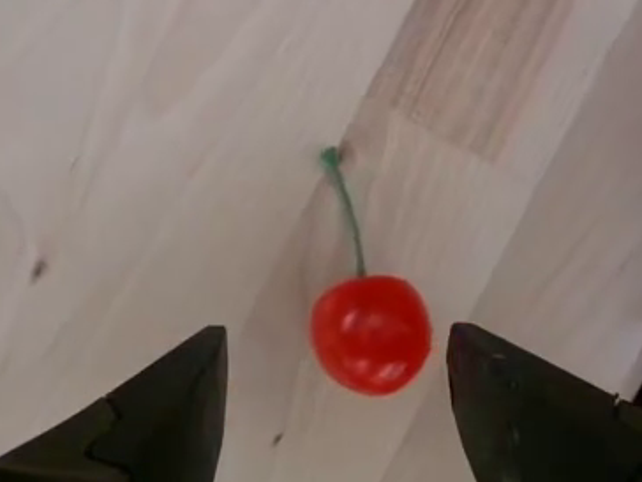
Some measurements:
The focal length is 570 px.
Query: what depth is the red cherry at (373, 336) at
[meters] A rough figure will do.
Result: 0.12 m.
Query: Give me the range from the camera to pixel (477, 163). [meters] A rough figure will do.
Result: 0.14 m.
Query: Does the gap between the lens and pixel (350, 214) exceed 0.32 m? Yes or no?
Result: No.
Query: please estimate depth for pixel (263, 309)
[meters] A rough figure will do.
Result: 0.14 m.
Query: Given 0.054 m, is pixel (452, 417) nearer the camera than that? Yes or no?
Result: No.
